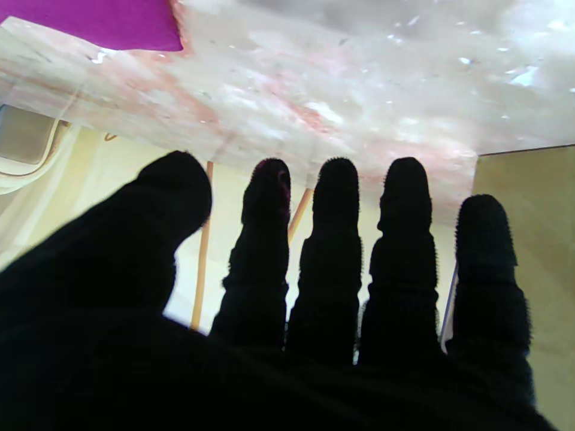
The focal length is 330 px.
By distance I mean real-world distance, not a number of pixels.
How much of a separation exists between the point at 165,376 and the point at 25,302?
0.03m

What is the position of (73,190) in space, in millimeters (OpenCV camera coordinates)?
(-351, -42, 557)

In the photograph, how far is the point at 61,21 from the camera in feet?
0.60

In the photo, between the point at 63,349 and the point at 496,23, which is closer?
the point at 63,349

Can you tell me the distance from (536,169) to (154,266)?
0.645ft

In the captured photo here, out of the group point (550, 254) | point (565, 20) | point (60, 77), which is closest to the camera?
point (565, 20)

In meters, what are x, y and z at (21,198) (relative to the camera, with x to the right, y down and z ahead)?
(-0.433, -0.028, 0.556)

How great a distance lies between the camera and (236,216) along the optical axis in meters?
0.52

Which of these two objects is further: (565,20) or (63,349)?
(565,20)

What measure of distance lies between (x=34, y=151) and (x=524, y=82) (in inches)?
26.06

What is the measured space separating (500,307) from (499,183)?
0.398 feet

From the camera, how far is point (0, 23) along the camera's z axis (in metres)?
0.20

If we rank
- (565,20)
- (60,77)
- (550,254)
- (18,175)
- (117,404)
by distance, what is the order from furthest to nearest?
(18,175) > (60,77) > (550,254) > (565,20) > (117,404)

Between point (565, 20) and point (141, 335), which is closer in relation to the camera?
point (141, 335)

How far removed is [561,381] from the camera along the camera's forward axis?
0.462ft

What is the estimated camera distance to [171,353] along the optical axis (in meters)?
0.05

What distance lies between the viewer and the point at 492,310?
3.75 inches

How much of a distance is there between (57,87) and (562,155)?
0.37 metres

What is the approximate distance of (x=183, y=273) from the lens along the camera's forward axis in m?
0.53

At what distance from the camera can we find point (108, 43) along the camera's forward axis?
18.9 cm

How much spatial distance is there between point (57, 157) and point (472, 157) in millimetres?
624

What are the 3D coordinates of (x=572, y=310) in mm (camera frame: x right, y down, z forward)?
(134, 45, 145)

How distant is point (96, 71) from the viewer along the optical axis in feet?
0.76
